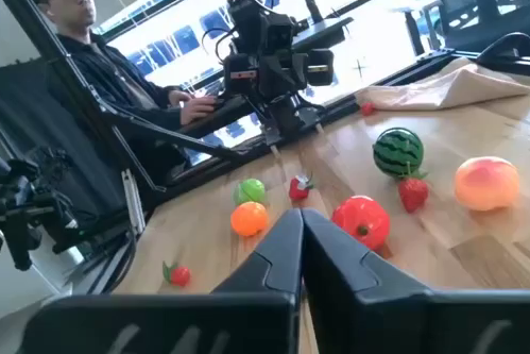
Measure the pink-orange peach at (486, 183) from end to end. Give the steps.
Real size ≈ 4.9 cm
Edge pixels: (486, 157), (486, 209)
Apparent size = 209 - 157 = 52 px
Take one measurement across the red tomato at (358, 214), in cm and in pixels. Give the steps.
Real size ≈ 5.5 cm
Edge pixels: (343, 203), (387, 236)
Apparent size = √((387 - 343)² + (236 - 203)²) = 55 px
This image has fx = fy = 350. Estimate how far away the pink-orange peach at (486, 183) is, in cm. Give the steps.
Distance from the camera = focal length · real size / apparent size = 350 · 4.9 / 52 = 33.0 cm
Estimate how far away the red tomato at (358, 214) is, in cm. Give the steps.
Distance from the camera = focal length · real size / apparent size = 350 · 5.5 / 55 = 35.0 cm
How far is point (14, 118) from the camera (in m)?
2.895
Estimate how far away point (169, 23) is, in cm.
377.4
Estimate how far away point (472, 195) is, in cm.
32.4
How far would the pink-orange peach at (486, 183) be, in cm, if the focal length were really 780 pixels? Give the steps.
Distance from the camera = focal length · real size / apparent size = 780 · 4.9 / 52 = 73.5 cm
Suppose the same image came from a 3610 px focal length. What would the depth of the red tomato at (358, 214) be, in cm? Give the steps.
Distance from the camera = focal length · real size / apparent size = 3610 · 5.5 / 55 = 361.0 cm
